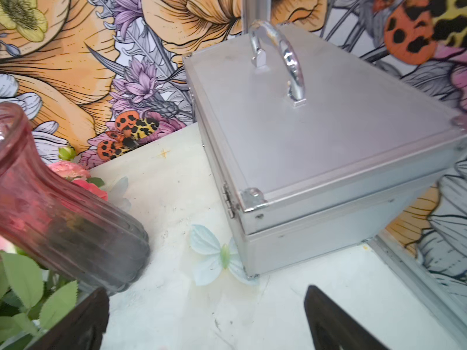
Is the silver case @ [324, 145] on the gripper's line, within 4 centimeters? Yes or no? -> no
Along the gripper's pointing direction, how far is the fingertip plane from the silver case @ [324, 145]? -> 74 millimeters
